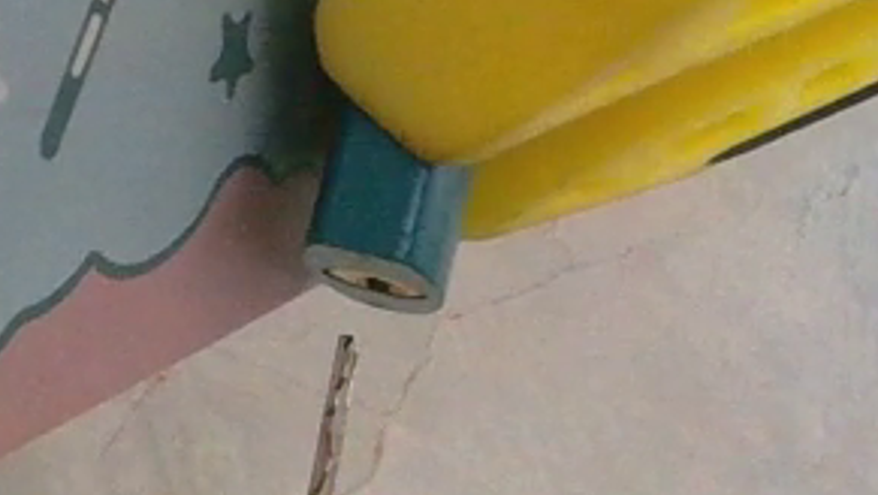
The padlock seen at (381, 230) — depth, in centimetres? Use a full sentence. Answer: Seen from the camera, the padlock seen at (381, 230) lies at a depth of 8.6 cm.
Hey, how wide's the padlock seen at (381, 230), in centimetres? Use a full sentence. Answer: The true width of the padlock seen at (381, 230) is 1.1 cm.
